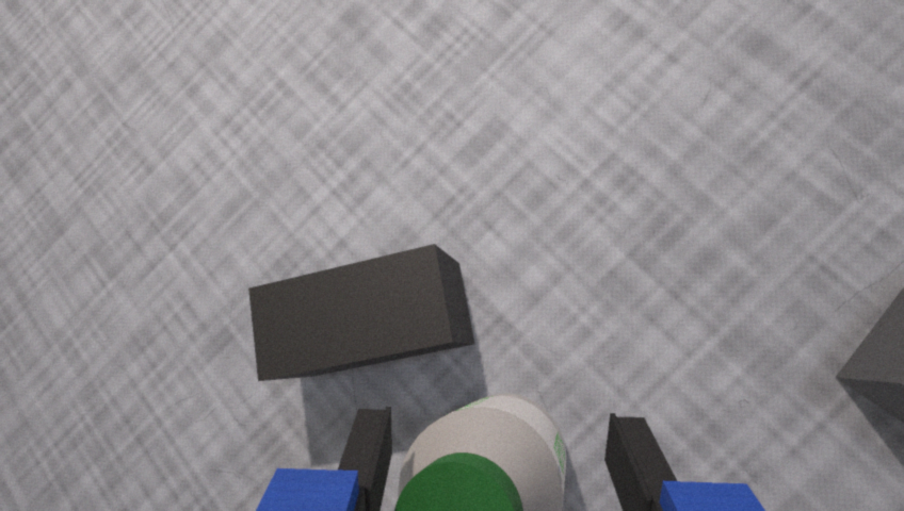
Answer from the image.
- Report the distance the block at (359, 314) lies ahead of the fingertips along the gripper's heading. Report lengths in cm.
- Approximately 5.6cm.
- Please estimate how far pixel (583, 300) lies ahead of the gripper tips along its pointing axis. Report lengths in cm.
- It's 8.4cm.
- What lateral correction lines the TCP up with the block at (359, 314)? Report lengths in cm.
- It's 4.9cm to the left.
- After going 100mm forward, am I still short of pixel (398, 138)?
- Yes.
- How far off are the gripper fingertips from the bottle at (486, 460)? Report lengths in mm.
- Roughly 13mm.
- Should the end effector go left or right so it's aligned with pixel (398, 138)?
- That's left.
